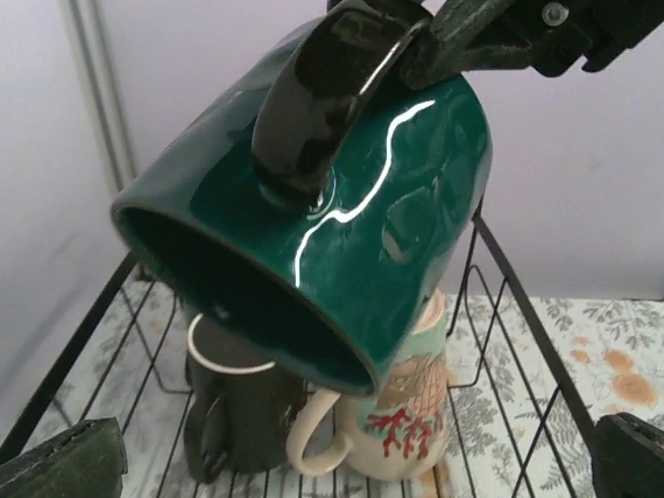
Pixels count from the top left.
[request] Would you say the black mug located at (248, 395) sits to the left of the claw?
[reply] Yes
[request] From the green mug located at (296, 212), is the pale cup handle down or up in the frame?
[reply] down
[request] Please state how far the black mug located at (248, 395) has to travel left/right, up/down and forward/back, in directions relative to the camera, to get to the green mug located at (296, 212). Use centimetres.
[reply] 5.6 to the right, 10.1 up and 24.0 back
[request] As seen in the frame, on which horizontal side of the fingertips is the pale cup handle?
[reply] left
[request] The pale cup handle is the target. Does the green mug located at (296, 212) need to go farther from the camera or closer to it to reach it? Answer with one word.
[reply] farther
